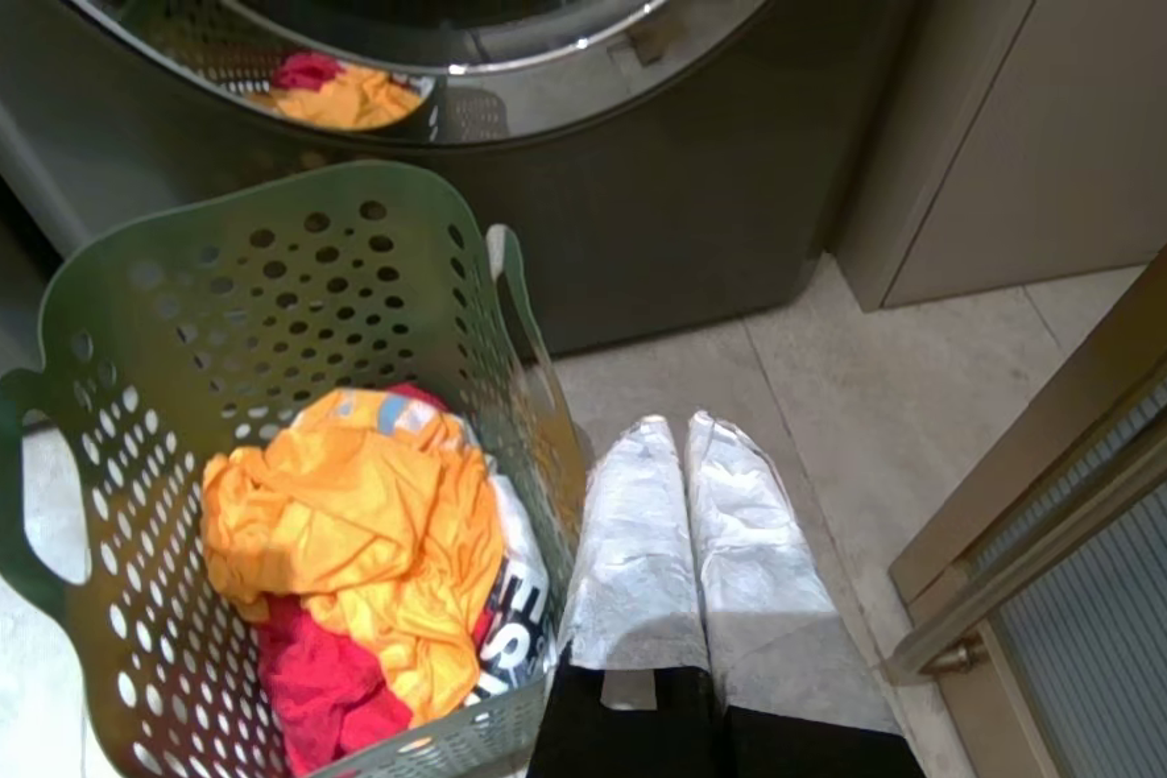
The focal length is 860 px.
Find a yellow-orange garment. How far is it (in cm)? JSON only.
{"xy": [351, 522], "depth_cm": 65.0}
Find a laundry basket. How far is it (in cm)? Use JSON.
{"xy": [298, 288], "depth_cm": 64.6}
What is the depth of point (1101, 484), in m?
0.416
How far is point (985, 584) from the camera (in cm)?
53.2
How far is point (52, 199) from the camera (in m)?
0.595
